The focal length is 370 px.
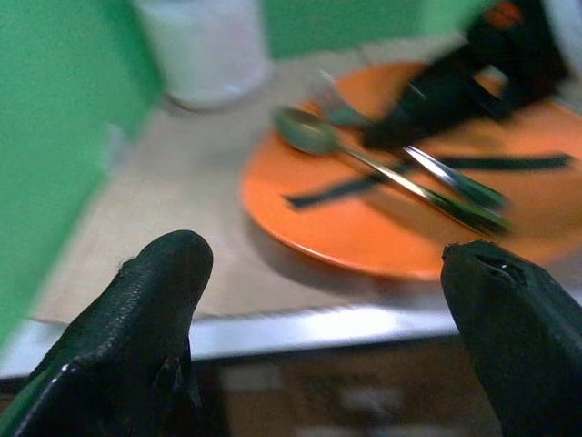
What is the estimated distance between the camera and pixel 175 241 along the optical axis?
8.8 cm

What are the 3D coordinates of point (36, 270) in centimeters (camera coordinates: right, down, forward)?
(-15.3, 3.1, 22.0)

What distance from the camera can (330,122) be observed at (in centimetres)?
29.6

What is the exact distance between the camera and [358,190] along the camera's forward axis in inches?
9.90

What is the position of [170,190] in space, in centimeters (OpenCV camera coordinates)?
(-9.5, -2.1, 28.5)

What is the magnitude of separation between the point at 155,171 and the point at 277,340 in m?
0.18

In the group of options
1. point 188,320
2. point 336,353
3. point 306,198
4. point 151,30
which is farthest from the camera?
point 151,30

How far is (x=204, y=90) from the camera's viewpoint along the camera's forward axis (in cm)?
34.2

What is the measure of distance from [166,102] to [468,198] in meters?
0.29

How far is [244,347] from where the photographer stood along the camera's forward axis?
19.9 centimetres

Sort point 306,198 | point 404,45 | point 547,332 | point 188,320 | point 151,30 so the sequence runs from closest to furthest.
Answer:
point 547,332 → point 188,320 → point 306,198 → point 151,30 → point 404,45

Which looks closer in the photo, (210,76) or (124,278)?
(124,278)

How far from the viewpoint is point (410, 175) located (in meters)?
0.25

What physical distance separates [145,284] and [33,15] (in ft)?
0.82

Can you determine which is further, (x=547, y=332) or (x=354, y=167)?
(x=354, y=167)

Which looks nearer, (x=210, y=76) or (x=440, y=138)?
(x=440, y=138)

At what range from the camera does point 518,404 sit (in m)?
0.07

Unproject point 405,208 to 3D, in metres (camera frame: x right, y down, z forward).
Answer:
(0.070, -0.007, 0.236)

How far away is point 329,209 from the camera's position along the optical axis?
0.24 metres

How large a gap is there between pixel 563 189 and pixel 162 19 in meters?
0.32

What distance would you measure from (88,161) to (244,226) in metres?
0.12

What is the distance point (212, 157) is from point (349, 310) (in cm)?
17.4

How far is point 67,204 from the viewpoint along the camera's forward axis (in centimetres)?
24.6
